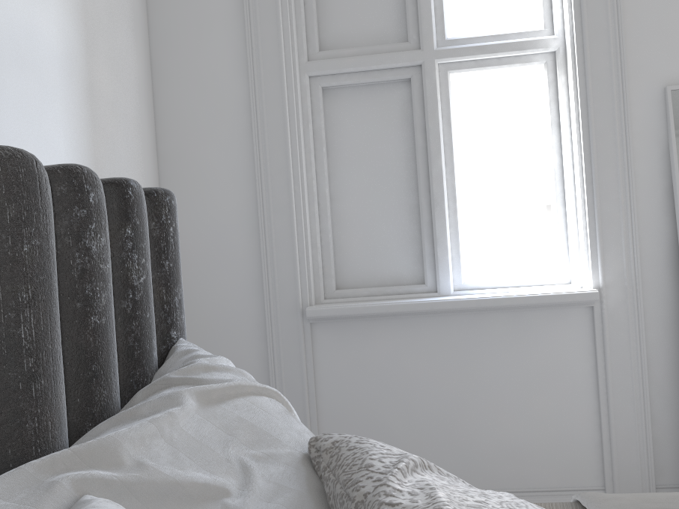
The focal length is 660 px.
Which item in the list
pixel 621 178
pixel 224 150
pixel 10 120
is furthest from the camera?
pixel 224 150

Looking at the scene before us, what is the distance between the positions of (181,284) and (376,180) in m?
1.54

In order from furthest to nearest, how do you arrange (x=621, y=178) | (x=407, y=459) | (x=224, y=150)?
(x=224, y=150) → (x=621, y=178) → (x=407, y=459)

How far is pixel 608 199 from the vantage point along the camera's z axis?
2.50 meters

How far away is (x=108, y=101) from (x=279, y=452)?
1.66 metres

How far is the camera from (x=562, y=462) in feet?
8.32

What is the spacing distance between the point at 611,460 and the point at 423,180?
1282 mm

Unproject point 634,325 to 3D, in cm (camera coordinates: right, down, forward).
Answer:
(110, 27, 249)

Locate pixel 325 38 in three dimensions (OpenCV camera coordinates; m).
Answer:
(-0.06, -0.90, 2.77)

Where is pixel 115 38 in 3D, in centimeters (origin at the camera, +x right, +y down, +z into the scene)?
(-80, -77, 235)

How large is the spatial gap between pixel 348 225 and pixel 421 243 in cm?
31

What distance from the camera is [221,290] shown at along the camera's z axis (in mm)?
2657

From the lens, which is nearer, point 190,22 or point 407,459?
point 407,459

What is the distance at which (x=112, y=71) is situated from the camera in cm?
231

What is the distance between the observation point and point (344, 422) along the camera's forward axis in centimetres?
261

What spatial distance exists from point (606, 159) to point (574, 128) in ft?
0.55

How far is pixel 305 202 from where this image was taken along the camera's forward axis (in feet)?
8.63

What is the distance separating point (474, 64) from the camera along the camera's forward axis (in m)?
2.66

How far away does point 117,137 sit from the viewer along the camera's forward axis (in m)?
2.30

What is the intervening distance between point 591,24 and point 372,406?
1665 mm

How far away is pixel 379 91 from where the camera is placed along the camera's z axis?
2.75m

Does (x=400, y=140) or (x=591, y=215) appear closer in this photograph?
(x=591, y=215)

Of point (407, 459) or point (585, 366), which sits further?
point (585, 366)
